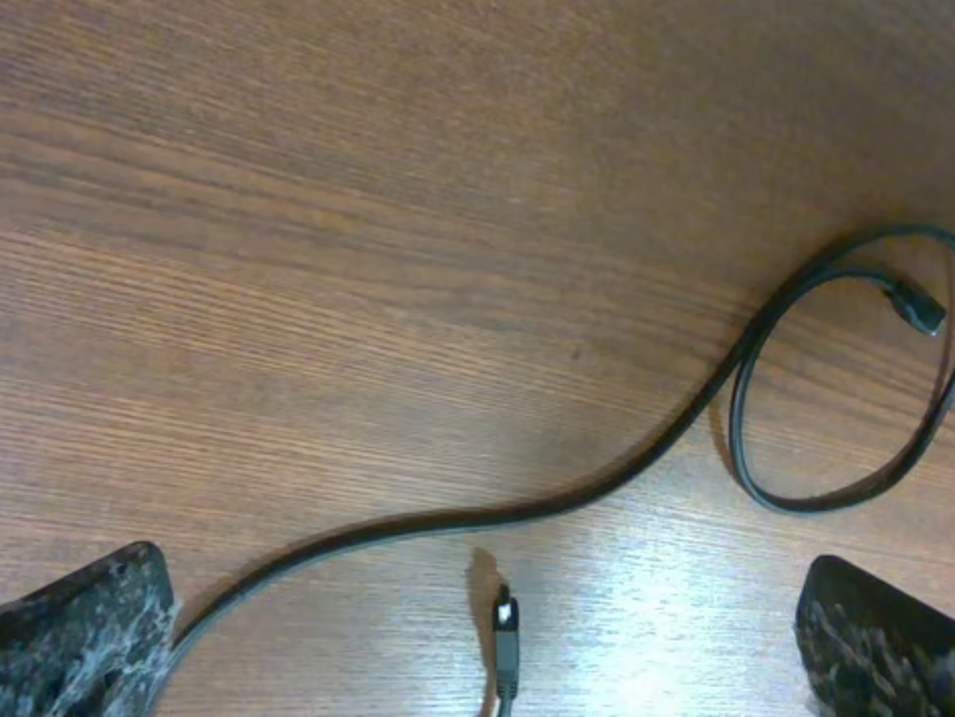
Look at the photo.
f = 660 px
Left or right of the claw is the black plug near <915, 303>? right
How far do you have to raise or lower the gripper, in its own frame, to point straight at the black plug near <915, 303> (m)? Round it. 0.05 m down
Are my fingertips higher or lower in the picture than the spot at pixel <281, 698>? higher
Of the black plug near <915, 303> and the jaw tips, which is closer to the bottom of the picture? the jaw tips
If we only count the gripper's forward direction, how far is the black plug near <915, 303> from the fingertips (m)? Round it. ~0.23 m
